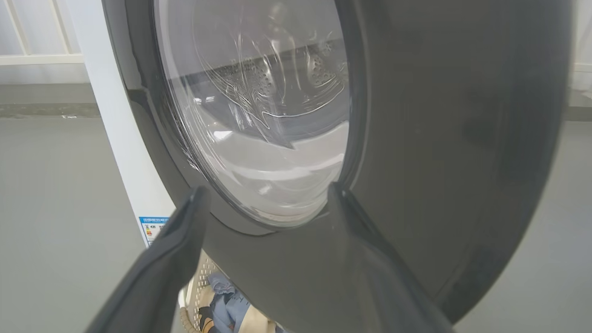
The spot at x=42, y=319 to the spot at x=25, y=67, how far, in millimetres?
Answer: 1170 millimetres
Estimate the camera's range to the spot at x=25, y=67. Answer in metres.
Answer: 1.154 metres
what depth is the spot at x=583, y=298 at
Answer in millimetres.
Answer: 645 millimetres
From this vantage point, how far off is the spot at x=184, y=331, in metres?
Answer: 0.540 metres
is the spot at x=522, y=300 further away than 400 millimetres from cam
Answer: yes
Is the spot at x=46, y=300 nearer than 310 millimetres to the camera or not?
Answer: no
